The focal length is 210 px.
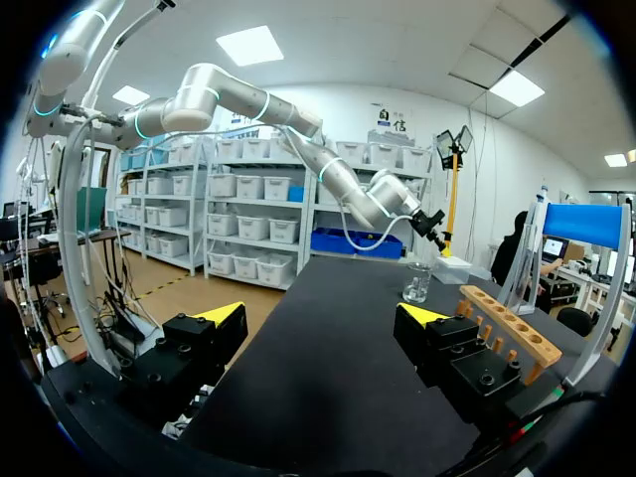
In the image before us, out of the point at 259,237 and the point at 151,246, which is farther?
the point at 151,246

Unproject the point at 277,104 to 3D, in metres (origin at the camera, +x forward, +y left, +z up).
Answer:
(0.548, 0.136, 0.391)

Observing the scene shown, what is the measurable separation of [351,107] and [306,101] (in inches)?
22.92

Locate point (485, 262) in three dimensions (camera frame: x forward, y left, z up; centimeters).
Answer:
(220.9, -223.2, -41.6)

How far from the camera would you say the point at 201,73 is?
0.338 metres

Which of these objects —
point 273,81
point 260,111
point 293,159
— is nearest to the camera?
point 260,111

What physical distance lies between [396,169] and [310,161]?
56.31 inches

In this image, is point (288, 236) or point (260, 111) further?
point (288, 236)

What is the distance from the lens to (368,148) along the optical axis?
192.8cm

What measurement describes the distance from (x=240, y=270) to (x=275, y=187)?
940mm

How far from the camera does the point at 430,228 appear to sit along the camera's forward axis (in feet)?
2.081

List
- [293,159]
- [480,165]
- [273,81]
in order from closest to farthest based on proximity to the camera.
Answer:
[293,159], [480,165], [273,81]

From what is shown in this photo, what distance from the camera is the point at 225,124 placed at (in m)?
2.489

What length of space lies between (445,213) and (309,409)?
2.615 metres

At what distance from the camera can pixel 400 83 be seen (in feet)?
6.628

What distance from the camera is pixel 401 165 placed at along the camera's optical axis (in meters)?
1.877

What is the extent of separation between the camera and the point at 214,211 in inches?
101.37

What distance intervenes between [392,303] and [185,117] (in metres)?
0.646

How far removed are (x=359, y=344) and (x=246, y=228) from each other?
1.966 metres

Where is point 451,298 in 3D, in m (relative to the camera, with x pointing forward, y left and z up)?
(0.448, -0.334, -0.171)

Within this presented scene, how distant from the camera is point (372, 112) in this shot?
7.356ft

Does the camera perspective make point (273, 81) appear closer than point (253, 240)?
No

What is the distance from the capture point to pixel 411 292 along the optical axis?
432mm
